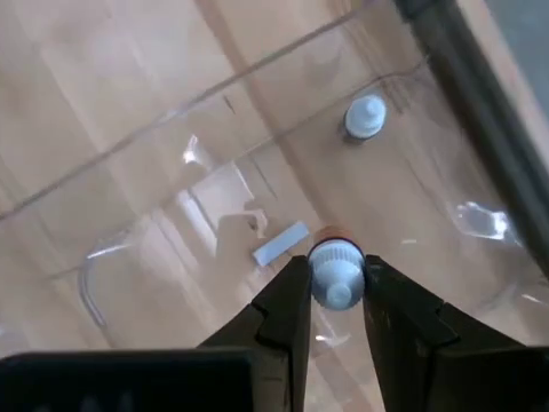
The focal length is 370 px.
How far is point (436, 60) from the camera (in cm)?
19.8
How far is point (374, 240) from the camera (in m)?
0.207
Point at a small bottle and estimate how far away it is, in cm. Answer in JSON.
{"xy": [333, 275], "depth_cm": 9.6}
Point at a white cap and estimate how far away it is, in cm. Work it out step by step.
Location: (366, 117)
Endpoints: (344, 124), (387, 110)
Apparent span = sqrt((387 - 344)**2 + (124 - 110)**2) = 45 px
True span ~ 2.1 cm
Distance from the camera = focal length * true span / apparent span = 370 * 2.1 / 45 = 17.3 cm
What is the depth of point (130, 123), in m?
0.203
